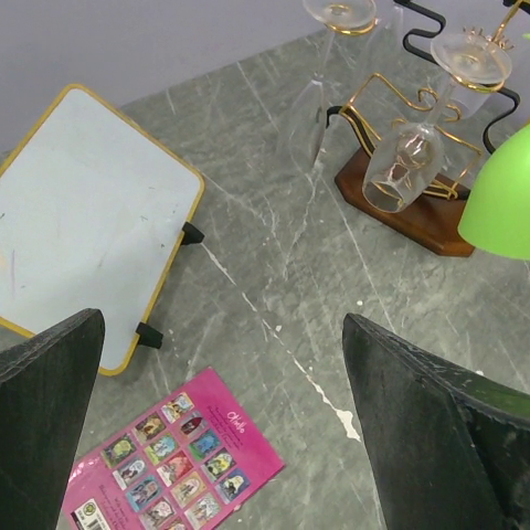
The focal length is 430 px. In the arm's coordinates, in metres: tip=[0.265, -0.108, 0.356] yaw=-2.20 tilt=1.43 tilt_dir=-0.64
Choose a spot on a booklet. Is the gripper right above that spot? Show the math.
Booklet: at (191, 458)
Where the gripper would land: (212, 462)
Gap right in the image: about -0.021 m
Gap up in the image: about 0.003 m
Image right, in the arm's axes = (cos(yaw), sin(yaw)) = (cos(-2.20), sin(-2.20)) = (-0.589, -0.808)
Image up, in the arm's axes = (-sin(yaw), cos(yaw)) = (0.808, -0.589)
Move = gap right * image right + gap up * image up = -0.021 * (-0.589, -0.808) + 0.003 * (0.808, -0.589) = (0.015, 0.015) m
New position = tip + move = (0.265, -0.108) + (0.015, 0.015) = (0.280, -0.093) m
Length of the move = sqrt(0.015^2 + 0.015^2) = 0.021 m
Lined up (within 0.02 m)? 0.021 >= 0.02, so no
